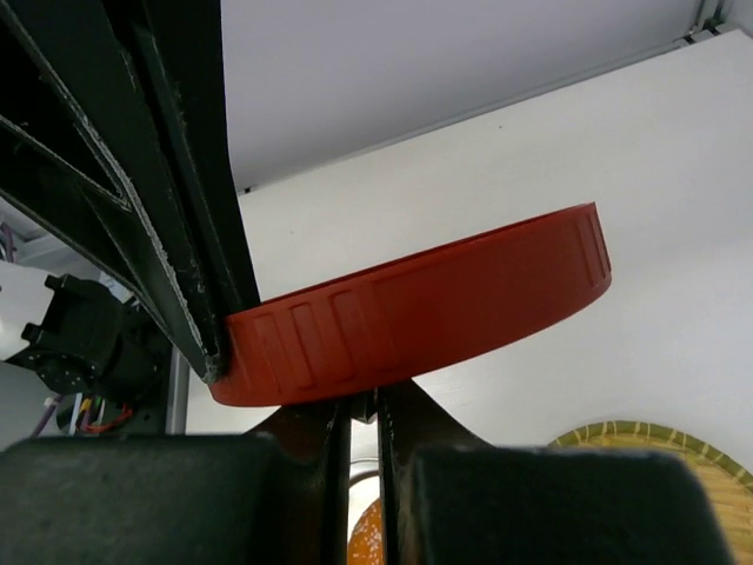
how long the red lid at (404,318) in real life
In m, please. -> 0.088 m
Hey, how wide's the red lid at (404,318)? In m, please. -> 0.020 m
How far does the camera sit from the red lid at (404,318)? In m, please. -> 0.080 m
